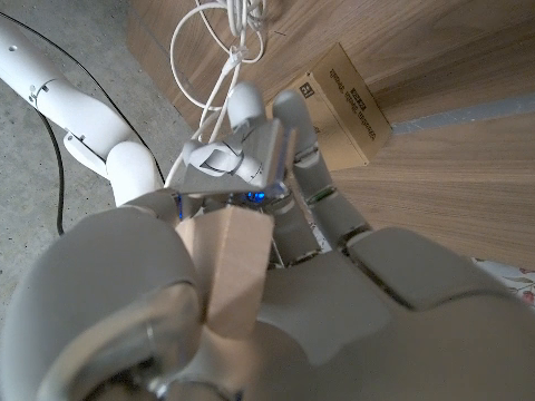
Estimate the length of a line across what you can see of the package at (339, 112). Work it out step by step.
Physical span ≈ 14.4 cm
Opposite edges: (311, 65), (368, 162)
Span in the image = √((368 − 311)² + (162 − 65)²) = 113 px
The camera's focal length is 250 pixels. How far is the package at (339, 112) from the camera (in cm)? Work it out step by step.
Distance = focal length × physical span / span in the image = 250 × 14.4 / 113 = 31.9 cm
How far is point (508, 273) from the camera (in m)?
0.391
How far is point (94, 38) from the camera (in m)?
0.799
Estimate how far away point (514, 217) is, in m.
0.333
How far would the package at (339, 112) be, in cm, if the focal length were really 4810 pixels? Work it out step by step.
Distance = focal length × physical span / span in the image = 4810 × 14.4 / 113 = 613.0 cm
